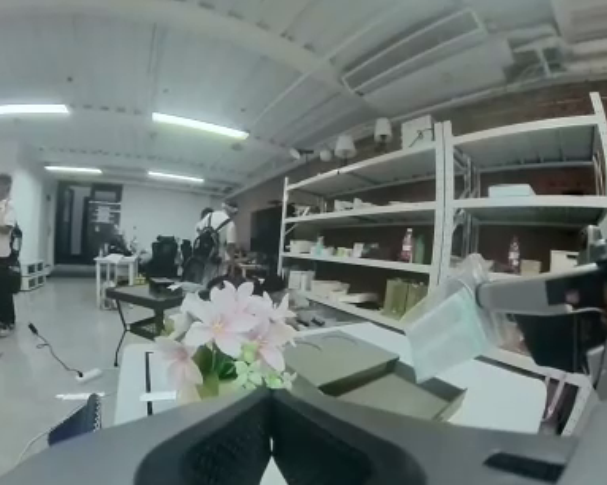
Could you work out the distance between pixel column 324, row 122 and pixel column 325, row 186, in m? Reply in plain English.
Answer:
roughly 1.16 meters
nearer the camera? the container seen at column 371, row 379 or pixel column 442, row 268
Reply in plain English.
Answer:
The container seen at column 371, row 379 is closest.
How far is pixel column 301, row 251 to the container seen at column 371, row 379, in m? Reply in plain English.
Answer:
roughly 2.33 meters
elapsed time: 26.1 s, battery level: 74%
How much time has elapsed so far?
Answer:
26.1 seconds have elapsed.
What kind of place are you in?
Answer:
I'm in an indoor workspace with white storage shelves, tables and long ceiling lights.
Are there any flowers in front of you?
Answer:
Yes, pink ones.
Of pixel column 164, row 251 and pixel column 276, row 105, which has the smaller depth? Reply in plain English.
Answer:
Pixel column 276, row 105 is in front.
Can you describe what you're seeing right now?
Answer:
I see pink flowers and an open box on a white table, with tall white shelves holding assorted items on the right and a few people farther back in the room.
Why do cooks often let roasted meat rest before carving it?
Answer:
Resting helps the meat hold on to its juices when it is cut.
